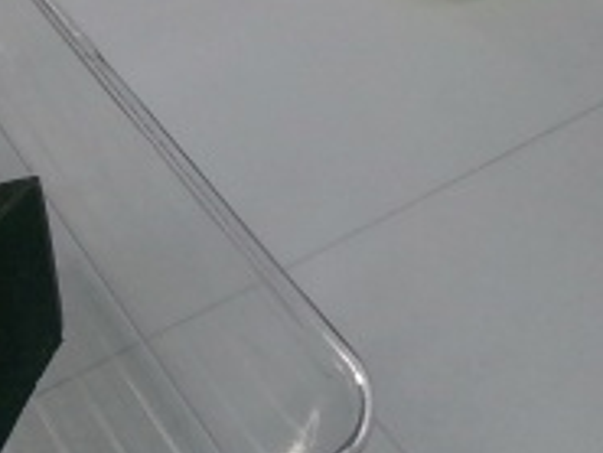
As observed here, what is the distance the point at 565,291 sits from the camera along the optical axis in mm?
210

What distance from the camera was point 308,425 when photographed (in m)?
0.169

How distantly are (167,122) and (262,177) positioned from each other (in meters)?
0.038

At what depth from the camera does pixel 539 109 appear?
269 millimetres

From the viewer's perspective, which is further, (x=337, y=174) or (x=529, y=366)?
(x=337, y=174)

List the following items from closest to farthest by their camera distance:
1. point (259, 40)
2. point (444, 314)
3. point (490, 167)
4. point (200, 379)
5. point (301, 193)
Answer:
point (200, 379), point (444, 314), point (301, 193), point (490, 167), point (259, 40)

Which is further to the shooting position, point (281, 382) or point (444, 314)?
point (444, 314)

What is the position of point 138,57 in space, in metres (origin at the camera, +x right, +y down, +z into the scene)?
(-0.057, -0.060, 0.255)

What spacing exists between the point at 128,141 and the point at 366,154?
0.252 ft

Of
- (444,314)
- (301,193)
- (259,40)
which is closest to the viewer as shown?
(444,314)

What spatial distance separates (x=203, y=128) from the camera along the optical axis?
9.25 inches

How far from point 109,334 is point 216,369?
2.9 cm

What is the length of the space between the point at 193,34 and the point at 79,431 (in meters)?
0.162

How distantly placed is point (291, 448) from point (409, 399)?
0.034 m

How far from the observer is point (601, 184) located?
0.245 meters

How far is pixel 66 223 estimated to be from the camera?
0.658 ft

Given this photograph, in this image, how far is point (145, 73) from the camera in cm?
24.9

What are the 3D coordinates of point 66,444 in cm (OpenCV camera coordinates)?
(-5.3, 4.9, 15.7)

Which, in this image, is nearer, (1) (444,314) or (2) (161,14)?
(1) (444,314)

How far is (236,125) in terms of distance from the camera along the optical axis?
0.238 m

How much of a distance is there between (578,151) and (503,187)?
0.131 ft

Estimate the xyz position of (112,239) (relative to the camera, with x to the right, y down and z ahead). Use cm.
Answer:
(-5.3, 0.4, 19.9)

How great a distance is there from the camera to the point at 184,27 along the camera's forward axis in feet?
0.890
